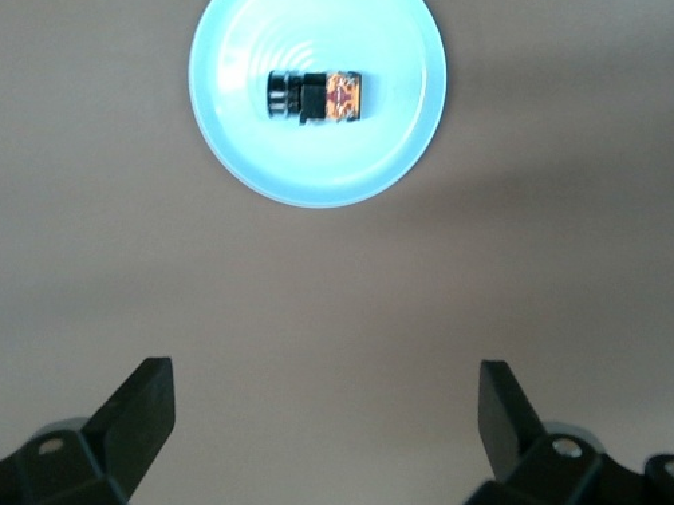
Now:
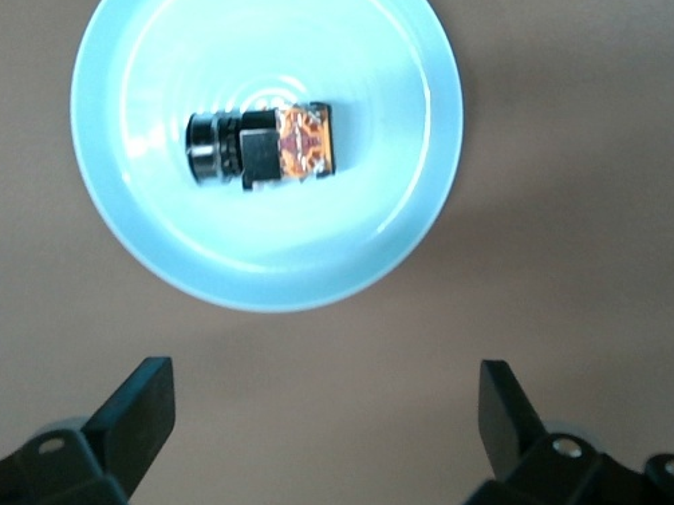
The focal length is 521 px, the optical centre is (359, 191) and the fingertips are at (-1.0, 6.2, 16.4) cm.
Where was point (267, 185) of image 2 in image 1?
[315, 122]
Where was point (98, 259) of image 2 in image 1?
[191, 162]
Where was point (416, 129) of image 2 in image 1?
[414, 96]
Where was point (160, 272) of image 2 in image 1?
[235, 172]
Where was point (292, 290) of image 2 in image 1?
[322, 193]
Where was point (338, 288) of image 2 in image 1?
[352, 195]
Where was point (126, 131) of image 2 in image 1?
[221, 76]
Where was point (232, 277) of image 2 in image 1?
[283, 182]
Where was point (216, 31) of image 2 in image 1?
[289, 16]
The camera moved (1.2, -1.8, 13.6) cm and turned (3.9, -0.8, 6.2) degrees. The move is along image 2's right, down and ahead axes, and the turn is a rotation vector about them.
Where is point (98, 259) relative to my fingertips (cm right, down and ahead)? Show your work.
Same point in image 1: (191, 162)
Lens distortion: small
Corrected for the turn = (191, 162) rotated by (-3.9, 0.8, -6.2) degrees = (199, 215)
Disparity in x = 199 - 98 = 101 px
Pixels from centre = 199 - 359 = -160 px
Depth = (focal length · move right - pixels from centre · move ahead) / disparity = (521 · 1.2 - (-160) · 13.6) / 101 = (625.2 - (-2176)) / 101 = 2801.2 / 101 = 27.7 cm
Right of the camera = (x - centre x) · depth / focal length = (98 - 359) · 27.7 / 521 = -13.9 cm
Down from the camera = (y - centre y) · depth / focal length = (259 - 191) · 27.7 / 521 = 3.6 cm
From the fingertips = (right, down, depth) - fingertips = (-13.9, 3.6, 27.7) - (-1.0, 6.2, 16.4) = (-12.9, -2.6, 11.3) cm
If I closed now, would that point be between the fingertips? no
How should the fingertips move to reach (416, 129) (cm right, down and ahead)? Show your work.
Same point in image 1: (414, 96)
Lens distortion: small
Corrected for the turn = (414, 96) rotated by (-3.9, 0.8, -6.2) degrees = (412, 126)
Disparity in x = 412 - 416 = -4 px, too small to triangulate
Estimated depth ≈ 25.4 cm
Right of the camera = (x - centre x) · depth / focal length = (416 - 359) · 25.4 / 521 = 2.8 cm
Down from the camera = (y - centre y) · depth / focal length = (129 - 191) · 25.4 / 521 = -3.0 cm
From the fingertips = (right, down, depth) - fingertips = (2.8, -3.0, 25.4) - (-1.0, 6.2, 16.4) = (3.8, -9.2, 9.0) cm
If I closed now, would that point be between the fingertips? no
